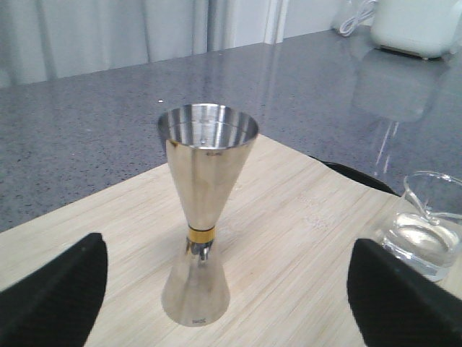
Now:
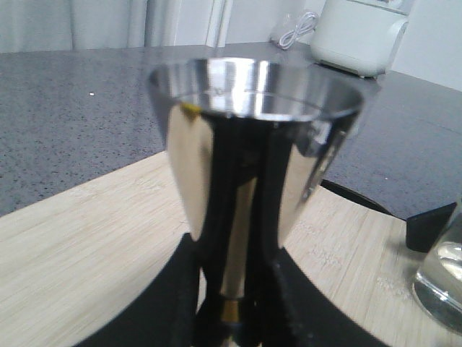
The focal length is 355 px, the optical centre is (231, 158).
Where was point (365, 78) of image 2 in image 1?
[429, 60]
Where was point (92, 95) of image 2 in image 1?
[161, 102]
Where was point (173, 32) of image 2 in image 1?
[233, 36]
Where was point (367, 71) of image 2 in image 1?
[430, 52]
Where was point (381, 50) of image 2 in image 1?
[444, 30]
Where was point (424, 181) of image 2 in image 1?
[451, 163]
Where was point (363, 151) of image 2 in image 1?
[396, 137]
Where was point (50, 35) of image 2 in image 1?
[131, 53]
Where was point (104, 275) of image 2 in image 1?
[156, 227]
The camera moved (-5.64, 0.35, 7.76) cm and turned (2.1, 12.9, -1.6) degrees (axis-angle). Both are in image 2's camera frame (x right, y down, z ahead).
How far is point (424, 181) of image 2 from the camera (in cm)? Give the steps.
Match in image 1: (451, 163)
Lens distortion: small
Without the rotation = (451, 163) rotated by (-2.1, -12.9, 1.6) degrees = (352, 179)
Parallax in x = 352 - 424 = -72 px
Pixels from centre = 352 - 231 = 121 px
Depth = (focal length * move right - pixels from centre * move ahead) / parallax = (355 * (-5.64) - 121 * 7.76) / (-72) = (-2002.2 - 938.96) / (-72) = -2941.16 / (-72) = 40.8 cm
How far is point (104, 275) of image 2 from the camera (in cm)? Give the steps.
Match in image 1: (156, 227)
Lens distortion: small
Without the rotation = (156, 227) rotated by (-2.1, -12.9, 1.6) degrees = (63, 243)
Parallax in x = 63 - 104 = -41 px
Pixels from centre = 63 - 231 = -168 px
Depth = (focal length * move right - pixels from centre * move ahead) / parallax = (355 * (-5.64) - (-168) * 7.76) / (-41) = (-2002.2 - (-1303.68)) / (-41) = -698.52 / (-41) = 17.0 cm
